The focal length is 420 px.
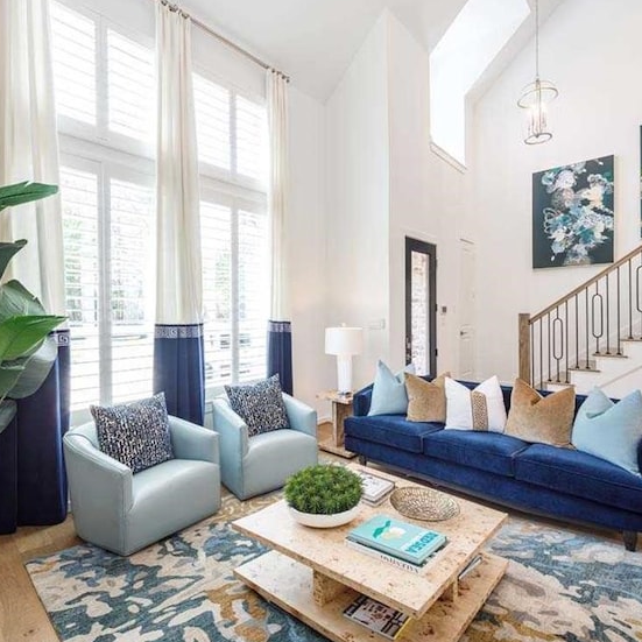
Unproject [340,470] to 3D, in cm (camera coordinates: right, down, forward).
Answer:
(10, 74, 204)

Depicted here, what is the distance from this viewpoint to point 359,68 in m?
5.03

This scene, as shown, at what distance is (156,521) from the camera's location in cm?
248

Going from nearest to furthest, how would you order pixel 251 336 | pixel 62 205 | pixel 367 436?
pixel 62 205
pixel 367 436
pixel 251 336

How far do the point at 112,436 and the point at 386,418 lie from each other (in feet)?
6.97

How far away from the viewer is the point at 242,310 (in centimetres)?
438

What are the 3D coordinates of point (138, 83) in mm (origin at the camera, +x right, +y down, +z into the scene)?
(-1506, -1949, 3475)

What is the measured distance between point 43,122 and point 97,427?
2.06 meters

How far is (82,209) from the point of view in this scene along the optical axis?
123 inches

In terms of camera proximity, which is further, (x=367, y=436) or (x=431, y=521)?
(x=367, y=436)

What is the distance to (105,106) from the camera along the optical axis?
10.7 ft

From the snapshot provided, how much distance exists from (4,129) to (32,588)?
271 cm

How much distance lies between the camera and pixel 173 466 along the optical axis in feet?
9.19

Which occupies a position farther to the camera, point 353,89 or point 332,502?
point 353,89

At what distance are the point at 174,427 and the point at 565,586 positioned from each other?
2604mm

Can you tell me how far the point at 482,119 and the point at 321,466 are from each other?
6.65 m

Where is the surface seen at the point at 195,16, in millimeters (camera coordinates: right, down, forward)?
(-1143, -2748, 3852)

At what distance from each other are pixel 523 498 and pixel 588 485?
1.38 ft

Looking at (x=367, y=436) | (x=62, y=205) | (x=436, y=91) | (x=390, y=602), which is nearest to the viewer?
(x=390, y=602)

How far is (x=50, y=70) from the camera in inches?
112

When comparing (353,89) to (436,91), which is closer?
(353,89)

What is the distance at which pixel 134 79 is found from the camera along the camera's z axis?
3454 mm

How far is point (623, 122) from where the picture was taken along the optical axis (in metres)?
5.50
